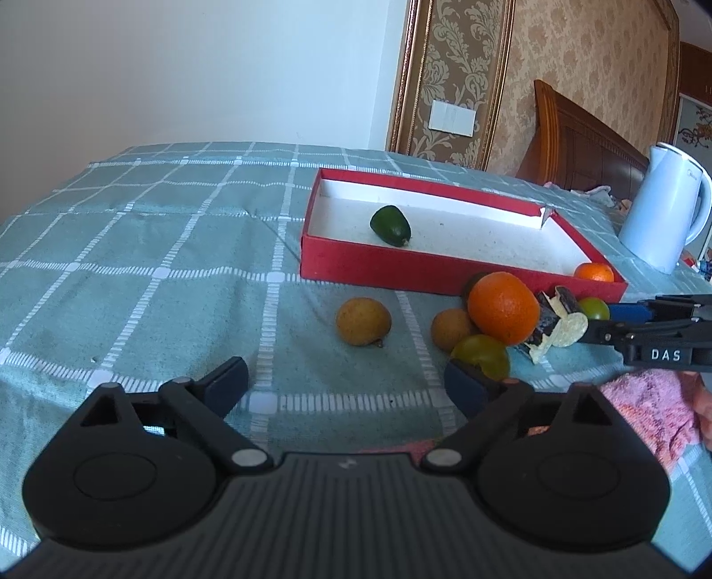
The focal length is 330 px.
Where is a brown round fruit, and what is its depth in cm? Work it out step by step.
Position in the image: (363, 321)
Opposite edges: (335, 322), (391, 322)
Size in the image = 391 - 335 = 56 px
Physical size ≈ 3.1 cm
Distance from the camera = focal length * physical size / size in the image = 330 * 3.1 / 56 = 18.3 cm
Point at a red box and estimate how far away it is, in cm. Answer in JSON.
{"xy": [401, 267], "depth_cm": 22.5}
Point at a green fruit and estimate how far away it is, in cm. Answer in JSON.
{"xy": [483, 356], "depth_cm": 14.9}
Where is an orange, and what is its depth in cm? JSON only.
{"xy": [503, 307], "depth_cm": 15.7}
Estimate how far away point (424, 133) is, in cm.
87.6
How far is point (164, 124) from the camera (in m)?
0.681
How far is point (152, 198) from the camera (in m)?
0.325
